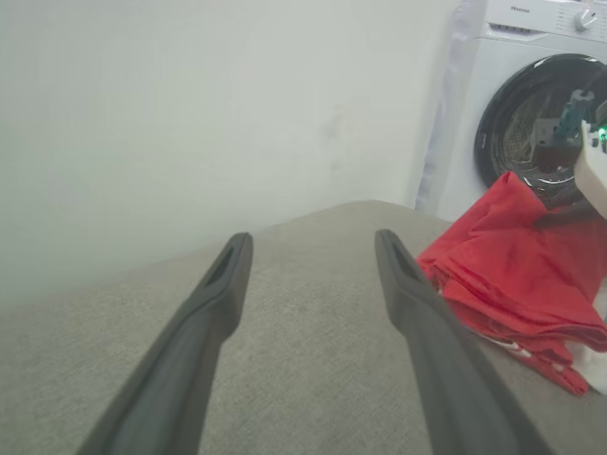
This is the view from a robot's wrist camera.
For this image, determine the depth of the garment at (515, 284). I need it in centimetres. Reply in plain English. From where the picture was taken, the garment at (515, 284) is about 27 centimeters away.
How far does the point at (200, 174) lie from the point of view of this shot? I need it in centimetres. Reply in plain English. Measured from the camera, the point at (200, 174) is 56 centimeters away.
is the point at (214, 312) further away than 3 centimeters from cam yes
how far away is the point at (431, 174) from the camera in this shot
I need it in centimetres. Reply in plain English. The point at (431, 174) has a depth from the camera of 106 centimeters.
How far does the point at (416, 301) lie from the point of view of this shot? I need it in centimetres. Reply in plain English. Seen from the camera, the point at (416, 301) lies at a depth of 7 centimeters.
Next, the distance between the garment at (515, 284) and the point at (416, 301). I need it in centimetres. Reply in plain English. Between the garment at (515, 284) and the point at (416, 301), the distance is 26 centimeters.
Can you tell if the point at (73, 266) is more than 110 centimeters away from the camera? no
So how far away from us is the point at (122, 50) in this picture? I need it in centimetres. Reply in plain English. The point at (122, 50) sits 43 centimeters from the camera.
